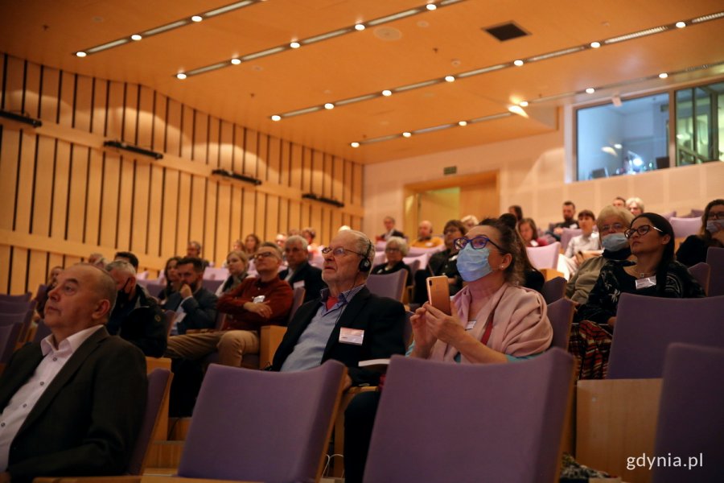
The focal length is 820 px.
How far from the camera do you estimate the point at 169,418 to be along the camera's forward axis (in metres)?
4.38

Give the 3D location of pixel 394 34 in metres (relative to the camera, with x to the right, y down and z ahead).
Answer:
(0.38, -2.40, 9.48)

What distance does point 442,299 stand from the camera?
8.44 ft

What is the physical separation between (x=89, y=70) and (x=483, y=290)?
943 centimetres

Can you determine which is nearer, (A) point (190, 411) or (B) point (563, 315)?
(B) point (563, 315)

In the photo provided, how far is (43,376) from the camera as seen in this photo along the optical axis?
7.90 feet

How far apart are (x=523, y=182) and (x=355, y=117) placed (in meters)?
2.96

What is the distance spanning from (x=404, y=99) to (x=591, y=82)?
2.60 metres

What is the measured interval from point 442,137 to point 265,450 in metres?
11.8

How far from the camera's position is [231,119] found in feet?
42.9

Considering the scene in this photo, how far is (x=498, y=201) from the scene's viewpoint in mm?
13609

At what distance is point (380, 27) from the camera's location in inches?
366

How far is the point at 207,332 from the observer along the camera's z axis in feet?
16.6

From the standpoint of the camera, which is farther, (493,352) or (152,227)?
(152,227)

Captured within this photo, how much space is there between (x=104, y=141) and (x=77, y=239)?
1450 millimetres

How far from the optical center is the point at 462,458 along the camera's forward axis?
178 cm

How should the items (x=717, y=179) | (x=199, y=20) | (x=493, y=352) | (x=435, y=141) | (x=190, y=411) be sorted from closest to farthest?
(x=493, y=352) → (x=190, y=411) → (x=199, y=20) → (x=717, y=179) → (x=435, y=141)

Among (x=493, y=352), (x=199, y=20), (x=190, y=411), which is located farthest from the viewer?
(x=199, y=20)

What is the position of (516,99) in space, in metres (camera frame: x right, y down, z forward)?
(2.23, -2.06, 11.84)

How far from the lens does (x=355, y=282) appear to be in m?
3.51

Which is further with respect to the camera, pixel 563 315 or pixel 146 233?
pixel 146 233

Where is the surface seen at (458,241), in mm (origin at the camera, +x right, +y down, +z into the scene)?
(340, -1, 2865)

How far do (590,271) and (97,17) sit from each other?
22.5ft
